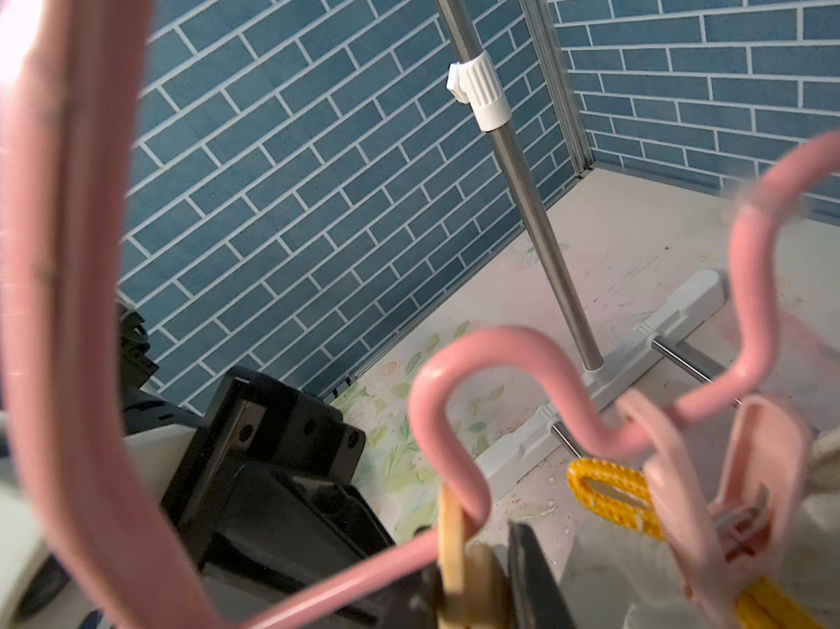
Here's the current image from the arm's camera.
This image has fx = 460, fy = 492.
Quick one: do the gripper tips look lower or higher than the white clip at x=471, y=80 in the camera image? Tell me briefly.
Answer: In the camera image, the gripper tips appear lower than the white clip at x=471, y=80.
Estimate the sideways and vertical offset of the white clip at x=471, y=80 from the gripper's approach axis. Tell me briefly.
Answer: You'd move 4 mm to the right and 58 mm up.
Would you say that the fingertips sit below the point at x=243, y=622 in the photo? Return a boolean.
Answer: False.
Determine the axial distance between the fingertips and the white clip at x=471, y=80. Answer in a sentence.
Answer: The gripper's remaining advance to be level with the white clip at x=471, y=80 is 321 mm.
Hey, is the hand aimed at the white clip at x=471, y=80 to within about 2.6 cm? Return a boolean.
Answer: False
